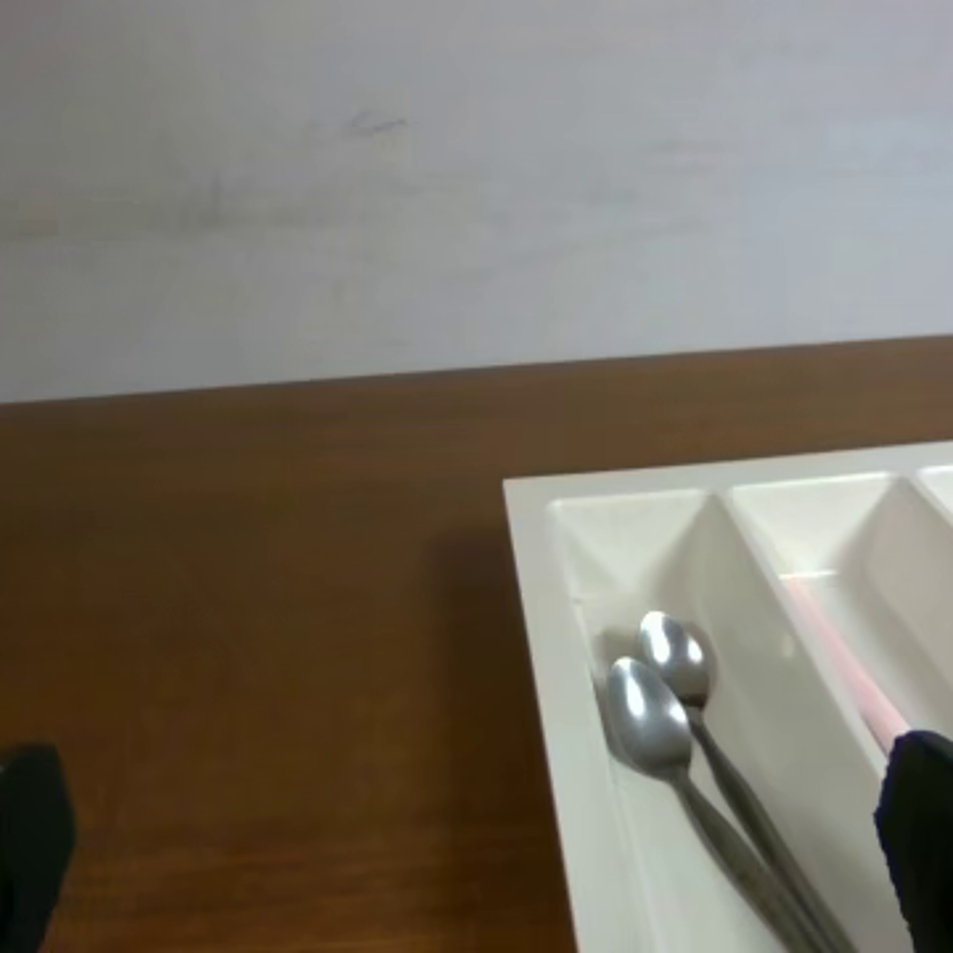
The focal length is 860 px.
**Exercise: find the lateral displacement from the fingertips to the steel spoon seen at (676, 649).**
7.4 cm right

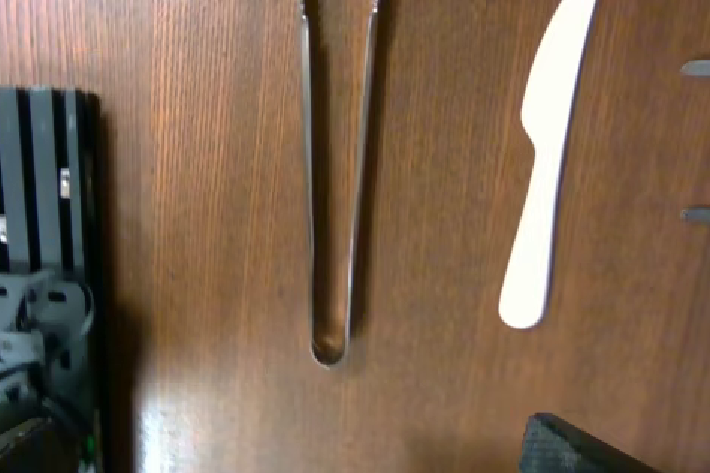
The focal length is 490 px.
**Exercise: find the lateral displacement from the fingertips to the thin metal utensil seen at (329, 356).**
2.0 cm right

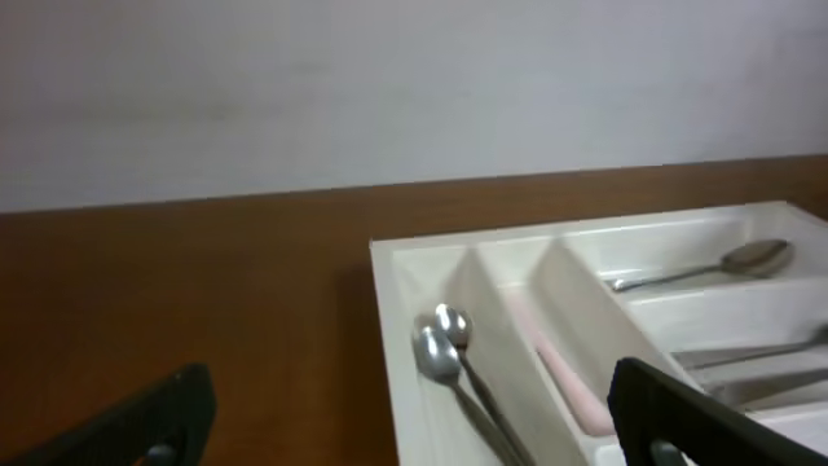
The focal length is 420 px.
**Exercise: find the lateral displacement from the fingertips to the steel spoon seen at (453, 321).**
3.1 cm right

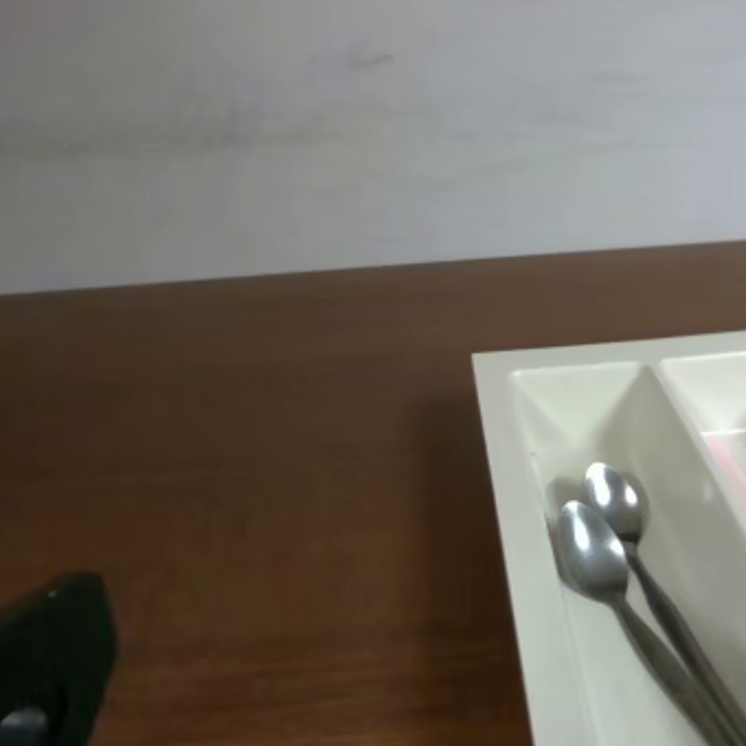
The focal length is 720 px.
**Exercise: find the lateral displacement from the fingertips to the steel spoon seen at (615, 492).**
7.4 cm right

